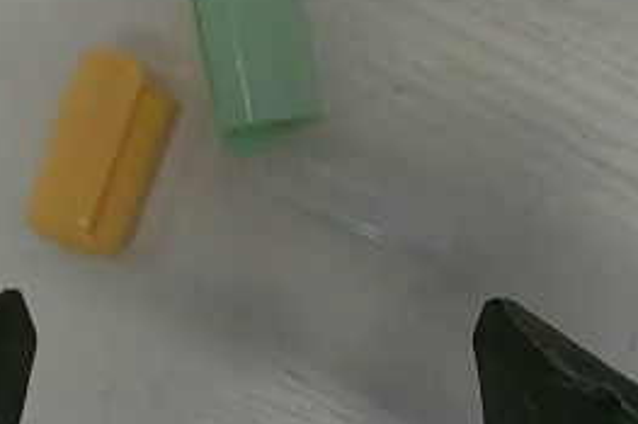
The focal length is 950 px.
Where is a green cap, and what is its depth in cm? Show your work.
Pixel: (255, 39)
Edges: (202, 51), (309, 30)
Span in the image = √((309 - 202)² + (51 - 30)²) = 109 px
Physical span ≈ 2.3 cm
Distance from the camera = focal length · physical span / span in the image = 950 · 2.3 / 109 = 20.0 cm
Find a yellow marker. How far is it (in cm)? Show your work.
Pixel: (115, 112)
Edges: (69, 249), (136, 62)
Span in the image = √((136 - 69)² + (249 - 62)²) = 199 px
Physical span ≈ 4.3 cm
Distance from the camera = focal length · physical span / span in the image = 950 · 4.3 / 199 = 20.5 cm
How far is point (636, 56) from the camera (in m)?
0.196
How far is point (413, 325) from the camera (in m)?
0.209
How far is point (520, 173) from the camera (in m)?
0.202
